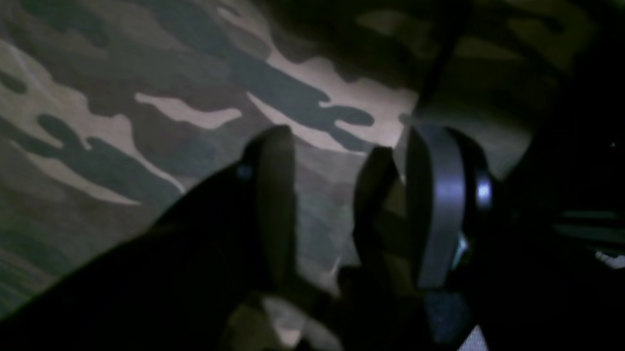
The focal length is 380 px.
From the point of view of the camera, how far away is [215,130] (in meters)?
0.155

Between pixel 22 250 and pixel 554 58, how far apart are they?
0.717 feet

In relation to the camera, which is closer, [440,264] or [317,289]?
[440,264]

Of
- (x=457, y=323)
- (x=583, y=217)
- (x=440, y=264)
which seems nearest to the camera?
(x=440, y=264)

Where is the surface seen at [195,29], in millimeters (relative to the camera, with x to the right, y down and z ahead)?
(-45, -58, 159)

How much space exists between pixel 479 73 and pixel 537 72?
0.023 m

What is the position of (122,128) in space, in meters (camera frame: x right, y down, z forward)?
(-0.072, -0.018, 0.158)

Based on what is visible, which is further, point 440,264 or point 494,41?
point 494,41

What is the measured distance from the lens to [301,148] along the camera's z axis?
0.497ft

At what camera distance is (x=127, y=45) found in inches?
6.31

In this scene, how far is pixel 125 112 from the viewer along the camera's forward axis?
159 millimetres

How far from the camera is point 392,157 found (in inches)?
5.77

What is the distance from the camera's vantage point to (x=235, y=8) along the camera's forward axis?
0.158m

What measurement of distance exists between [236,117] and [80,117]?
0.059 m

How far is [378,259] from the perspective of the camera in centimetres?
14.2

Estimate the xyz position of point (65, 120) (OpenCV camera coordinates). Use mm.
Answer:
(-94, -21, 160)

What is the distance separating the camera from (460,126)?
0.144 metres

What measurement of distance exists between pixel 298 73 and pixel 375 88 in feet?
0.101

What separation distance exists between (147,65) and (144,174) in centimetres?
4.3

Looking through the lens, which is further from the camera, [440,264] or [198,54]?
[198,54]

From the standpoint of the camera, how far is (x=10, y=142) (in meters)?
0.160

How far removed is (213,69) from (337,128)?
0.177ft

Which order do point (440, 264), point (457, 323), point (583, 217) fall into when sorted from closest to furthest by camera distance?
point (440, 264) → point (457, 323) → point (583, 217)
